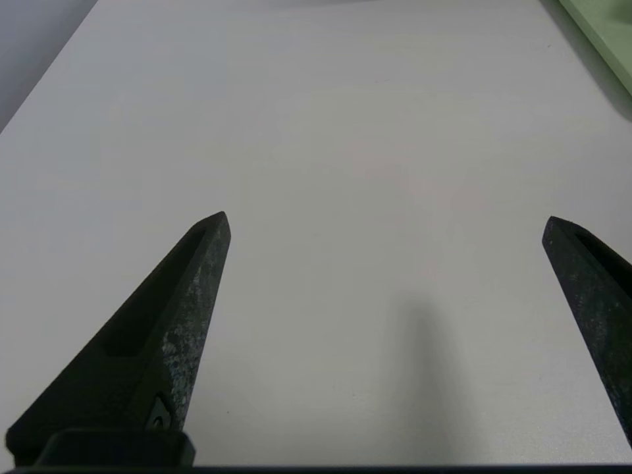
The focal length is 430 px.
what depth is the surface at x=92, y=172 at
0.259 m
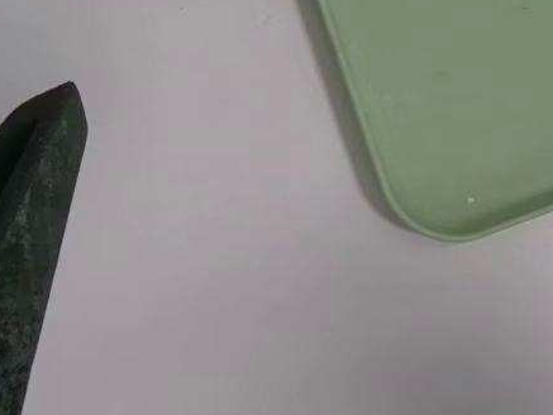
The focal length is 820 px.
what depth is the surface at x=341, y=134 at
0.349 m
